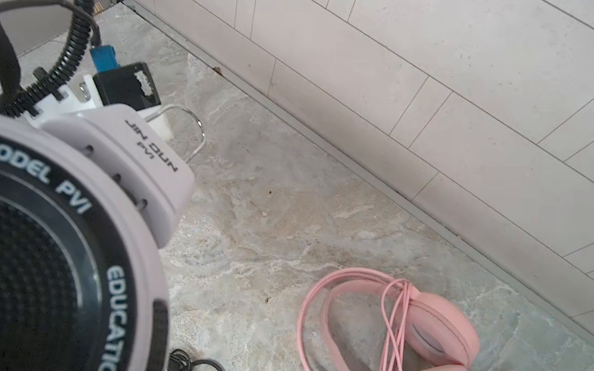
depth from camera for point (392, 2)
48.2cm
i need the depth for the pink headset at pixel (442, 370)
42.2cm
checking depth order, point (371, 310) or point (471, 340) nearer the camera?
Point (471, 340)
